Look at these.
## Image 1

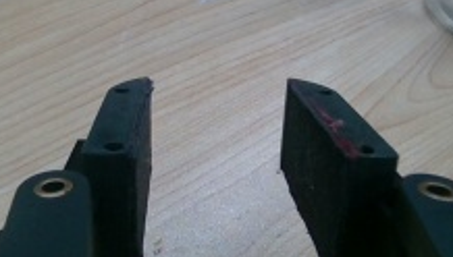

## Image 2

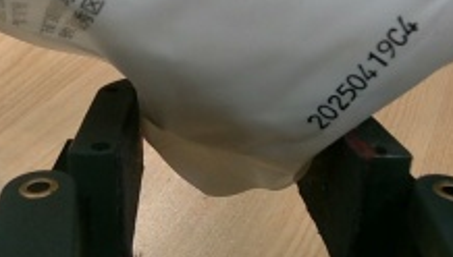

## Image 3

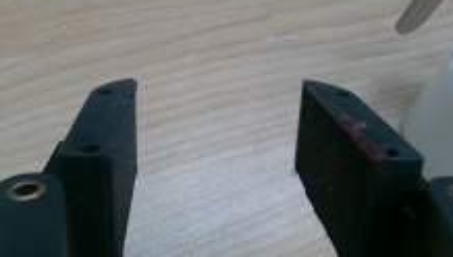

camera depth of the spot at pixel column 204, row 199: 16.2 cm
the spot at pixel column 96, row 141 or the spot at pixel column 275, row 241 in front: The spot at pixel column 96, row 141
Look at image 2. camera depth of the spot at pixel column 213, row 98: 6.9 cm
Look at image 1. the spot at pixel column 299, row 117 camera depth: 9.6 cm
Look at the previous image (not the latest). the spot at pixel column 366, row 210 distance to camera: 7.5 cm
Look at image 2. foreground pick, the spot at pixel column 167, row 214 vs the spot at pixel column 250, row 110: The spot at pixel column 250, row 110
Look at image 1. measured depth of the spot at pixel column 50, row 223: 6.0 cm
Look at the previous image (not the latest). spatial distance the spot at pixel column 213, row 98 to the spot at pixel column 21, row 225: 3.2 cm
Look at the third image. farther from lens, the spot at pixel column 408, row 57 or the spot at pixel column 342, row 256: The spot at pixel column 408, row 57
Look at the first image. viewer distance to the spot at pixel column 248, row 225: 15.2 cm
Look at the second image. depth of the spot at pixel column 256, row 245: 15.7 cm
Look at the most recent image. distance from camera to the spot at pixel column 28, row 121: 16.4 cm
